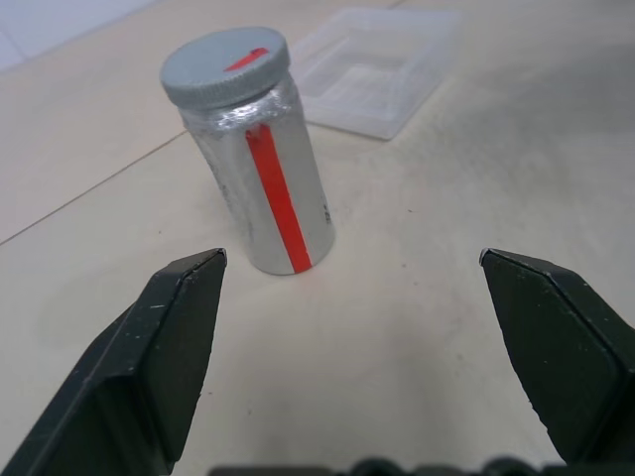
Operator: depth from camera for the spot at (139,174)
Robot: 30.0 centimeters
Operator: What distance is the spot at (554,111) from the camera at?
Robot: 25.6 centimeters
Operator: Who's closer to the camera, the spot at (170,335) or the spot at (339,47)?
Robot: the spot at (170,335)
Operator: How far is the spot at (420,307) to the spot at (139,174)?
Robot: 23.4 centimeters
